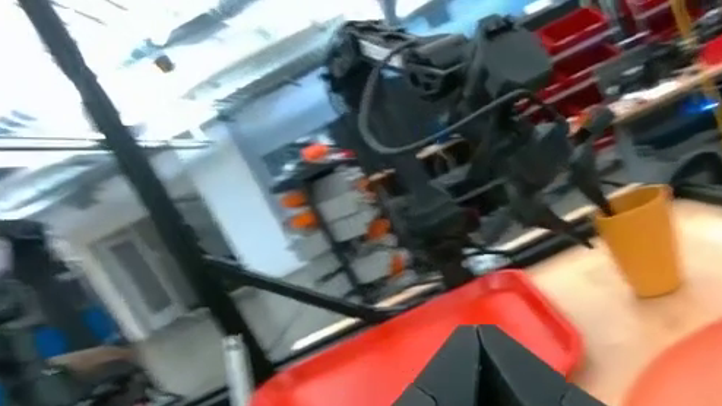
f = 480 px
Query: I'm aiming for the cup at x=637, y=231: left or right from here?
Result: Right.
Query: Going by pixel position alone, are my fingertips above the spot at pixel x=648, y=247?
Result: No.
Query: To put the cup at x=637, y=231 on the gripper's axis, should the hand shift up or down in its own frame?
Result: Down.
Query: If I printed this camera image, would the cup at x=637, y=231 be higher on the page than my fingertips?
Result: Yes.
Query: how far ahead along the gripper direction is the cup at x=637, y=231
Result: 34.9cm.
